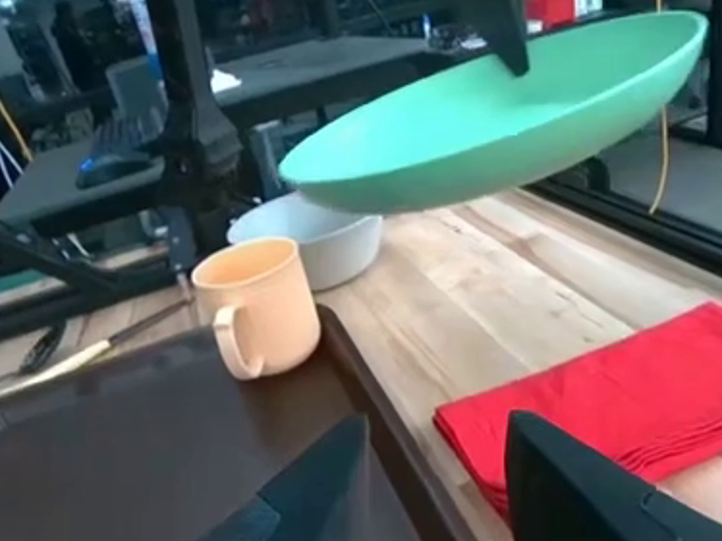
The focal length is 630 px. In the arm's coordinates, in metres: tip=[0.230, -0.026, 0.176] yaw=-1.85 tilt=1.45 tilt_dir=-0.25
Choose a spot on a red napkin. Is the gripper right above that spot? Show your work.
Red napkin: at (665, 397)
Spot straight below the gripper: below the picture
Offset right in the picture ≈ 0.123 m
Offset up in the picture ≈ 0.226 m
Picture right, in the arm's axes = (cos(yaw), sin(yaw)) = (cos(-1.85), sin(-1.85)) = (-0.276, -0.961)
Picture up, in the arm's axes = (-sin(yaw), cos(yaw)) = (0.961, -0.276)
Move = offset right · picture right + offset up · picture up = 0.123 · (-0.276, -0.961) + 0.226 · (0.961, -0.276) = (0.183, -0.181) m
New position = tip + move = (0.230, -0.026) + (0.183, -0.181) = (0.413, -0.207) m
Length of the move = √(0.183² + (-0.181)²) = 0.257 m
Lined up (within 0.02 m)? 0.257 ≥ 0.02, so no
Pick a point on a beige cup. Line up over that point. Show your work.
Beige cup: at (261, 335)
Spot straight below the gripper: below the picture
Offset right in the picture ≈ -0.133 m
Offset up in the picture ≈ 0.332 m
Picture right, in the arm's axes = (cos(yaw), sin(yaw)) = (cos(-1.85), sin(-1.85)) = (-0.276, -0.961)
Picture up, in the arm's axes = (-sin(yaw), cos(yaw)) = (0.961, -0.276)
Move = offset right · picture right + offset up · picture up = -0.133 · (-0.276, -0.961) + 0.332 · (0.961, -0.276) = (0.356, 0.036) m
New position = tip + move = (0.230, -0.026) + (0.356, 0.036) = (0.586, 0.010) m
Length of the move = √(0.356² + 0.036²) = 0.358 m
Lined up before the move (within 0.02 m)? 0.358 ≥ 0.02, so no
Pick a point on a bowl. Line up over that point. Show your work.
Bowl: at (485, 113)
Spot straight below the gripper: below the picture
Offset right in the picture ≈ 0.067 m
Offset up in the picture ≈ 0.393 m
Picture right, in the arm's axes = (cos(yaw), sin(yaw)) = (cos(-1.85), sin(-1.85)) = (-0.276, -0.961)
Picture up, in the arm's axes = (-sin(yaw), cos(yaw)) = (0.961, -0.276)
Move = offset right · picture right + offset up · picture up = 0.067 · (-0.276, -0.961) + 0.393 · (0.961, -0.276) = (0.359, -0.173) m
New position = tip + move = (0.230, -0.026) + (0.359, -0.173) = (0.589, -0.199) m
Length of the move = √(0.359² + (-0.173)²) = 0.399 m
Lined up before the move (within 0.02 m)? 0.399 ≥ 0.02, so no
